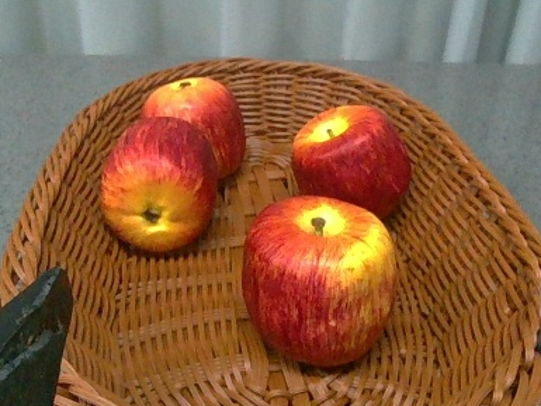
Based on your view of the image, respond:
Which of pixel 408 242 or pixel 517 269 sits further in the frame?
pixel 408 242

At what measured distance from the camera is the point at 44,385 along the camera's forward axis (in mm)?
89

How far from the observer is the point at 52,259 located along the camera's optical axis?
0.831 feet

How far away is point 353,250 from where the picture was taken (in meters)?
0.232

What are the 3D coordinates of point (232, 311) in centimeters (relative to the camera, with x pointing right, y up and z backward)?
(-2.0, -5.5, -29.1)

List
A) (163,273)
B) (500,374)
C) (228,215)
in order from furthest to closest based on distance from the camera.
(228,215), (163,273), (500,374)

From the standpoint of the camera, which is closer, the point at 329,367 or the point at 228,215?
the point at 329,367

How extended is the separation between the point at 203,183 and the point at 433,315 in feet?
0.445

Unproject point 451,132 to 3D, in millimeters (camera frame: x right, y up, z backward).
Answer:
(112, 44, -349)

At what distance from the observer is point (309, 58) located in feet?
2.213

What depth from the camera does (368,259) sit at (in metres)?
0.232

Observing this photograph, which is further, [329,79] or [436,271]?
[329,79]

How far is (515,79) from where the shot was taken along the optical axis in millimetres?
615

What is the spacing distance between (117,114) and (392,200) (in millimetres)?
190

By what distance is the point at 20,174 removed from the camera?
0.411m

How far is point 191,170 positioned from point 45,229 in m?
0.080

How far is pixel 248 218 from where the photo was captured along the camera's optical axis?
1.190 feet

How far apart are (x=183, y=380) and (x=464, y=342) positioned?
0.412 ft

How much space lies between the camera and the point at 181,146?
30.2 cm

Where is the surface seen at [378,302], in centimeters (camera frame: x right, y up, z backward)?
(4.5, -4.1, -23.8)

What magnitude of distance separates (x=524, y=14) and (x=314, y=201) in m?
0.506

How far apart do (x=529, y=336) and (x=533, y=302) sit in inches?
0.83

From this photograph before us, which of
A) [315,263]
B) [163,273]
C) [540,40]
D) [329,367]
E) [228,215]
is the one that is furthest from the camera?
[540,40]
